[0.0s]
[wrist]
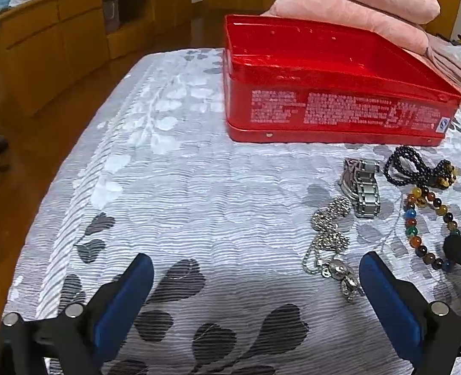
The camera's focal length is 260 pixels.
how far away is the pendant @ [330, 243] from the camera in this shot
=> It's roughly 5.9 inches from the lens.
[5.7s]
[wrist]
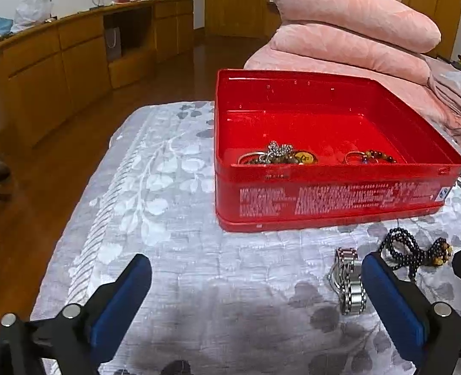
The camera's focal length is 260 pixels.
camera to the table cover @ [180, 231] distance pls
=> It's about 8.5 inches away.
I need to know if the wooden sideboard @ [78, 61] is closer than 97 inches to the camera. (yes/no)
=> yes
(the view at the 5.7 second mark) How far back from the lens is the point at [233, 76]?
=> Roughly 13.6 inches.
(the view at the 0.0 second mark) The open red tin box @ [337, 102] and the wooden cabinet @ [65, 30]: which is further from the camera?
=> The wooden cabinet, I'd say.
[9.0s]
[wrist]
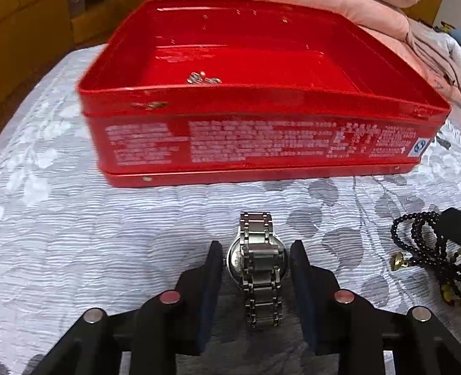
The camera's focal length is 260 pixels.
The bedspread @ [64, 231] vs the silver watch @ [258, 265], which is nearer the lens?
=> The silver watch is the nearer one.
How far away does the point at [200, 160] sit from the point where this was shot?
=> About 5.7 inches from the camera.
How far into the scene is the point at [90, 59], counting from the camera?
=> It's roughly 10.6 inches from the lens.
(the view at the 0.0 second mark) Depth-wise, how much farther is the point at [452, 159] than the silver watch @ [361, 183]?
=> Looks like 1.8 inches.
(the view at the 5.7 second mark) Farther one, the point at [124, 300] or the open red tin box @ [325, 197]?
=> The open red tin box @ [325, 197] lies farther out.
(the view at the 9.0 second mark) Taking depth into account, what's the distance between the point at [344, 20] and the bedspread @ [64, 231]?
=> Straight line: 14.1 inches.
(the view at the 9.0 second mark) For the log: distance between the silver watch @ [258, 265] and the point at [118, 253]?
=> They're about 3.0 inches apart.
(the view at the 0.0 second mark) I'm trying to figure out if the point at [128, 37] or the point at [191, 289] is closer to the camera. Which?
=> The point at [191, 289] is closer to the camera.
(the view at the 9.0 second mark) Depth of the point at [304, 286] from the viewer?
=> It's 3.4 inches away.
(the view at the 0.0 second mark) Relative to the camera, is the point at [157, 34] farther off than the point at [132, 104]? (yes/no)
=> yes
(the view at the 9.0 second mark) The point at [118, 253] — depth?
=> About 5.1 inches.
